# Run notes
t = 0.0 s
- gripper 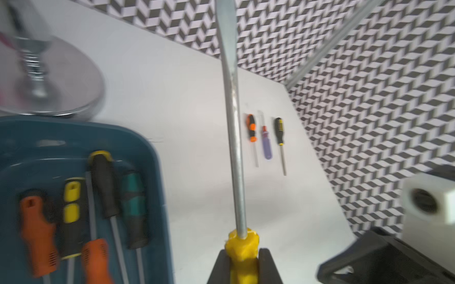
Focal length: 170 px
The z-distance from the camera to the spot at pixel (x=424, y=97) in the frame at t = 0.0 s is 50.7 centimeters.
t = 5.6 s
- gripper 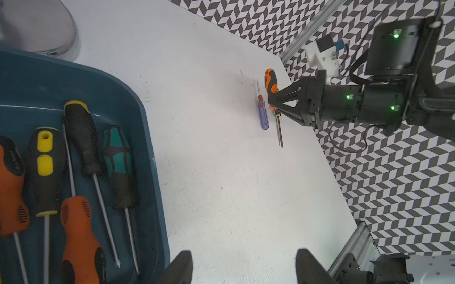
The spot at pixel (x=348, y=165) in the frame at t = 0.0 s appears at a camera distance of 65.6 centimeters.
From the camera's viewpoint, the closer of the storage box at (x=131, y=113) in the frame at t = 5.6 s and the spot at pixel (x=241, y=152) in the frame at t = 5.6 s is the storage box at (x=131, y=113) in the frame at t = 5.6 s.
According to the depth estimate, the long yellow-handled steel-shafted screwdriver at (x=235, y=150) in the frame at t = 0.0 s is 7.7 centimeters from the camera.
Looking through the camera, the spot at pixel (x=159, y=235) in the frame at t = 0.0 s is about 20.9 centimeters away.
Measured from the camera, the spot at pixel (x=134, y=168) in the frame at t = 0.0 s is 27.0 centimeters away.
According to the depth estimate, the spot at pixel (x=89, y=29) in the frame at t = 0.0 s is 37.8 centimeters from the camera.
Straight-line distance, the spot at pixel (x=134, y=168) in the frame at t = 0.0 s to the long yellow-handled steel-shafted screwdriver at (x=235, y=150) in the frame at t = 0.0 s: 24.5 centimeters.
